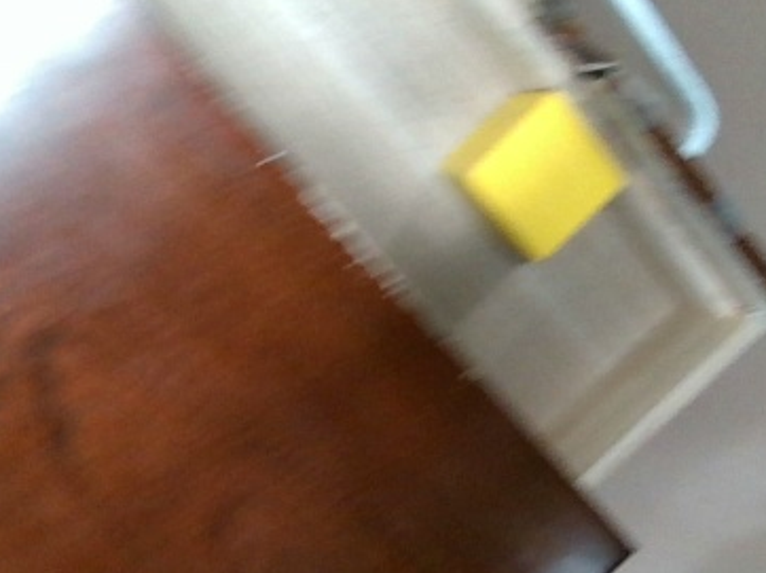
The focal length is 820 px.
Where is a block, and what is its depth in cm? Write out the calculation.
Position in the image: (536, 172)
Endpoints: (489, 117), (587, 223)
Span in pixels = √((587 - 489)² + (223 - 117)²) = 144 px
Physical span ≈ 6.3 cm
Distance from the camera = focal length × physical span / span in pixels = 820 × 6.3 / 144 = 35.9 cm
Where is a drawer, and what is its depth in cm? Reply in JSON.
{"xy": [371, 58], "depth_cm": 35.4}
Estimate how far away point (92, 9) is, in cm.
24.7
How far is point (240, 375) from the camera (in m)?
0.29
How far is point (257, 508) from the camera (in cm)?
30.8
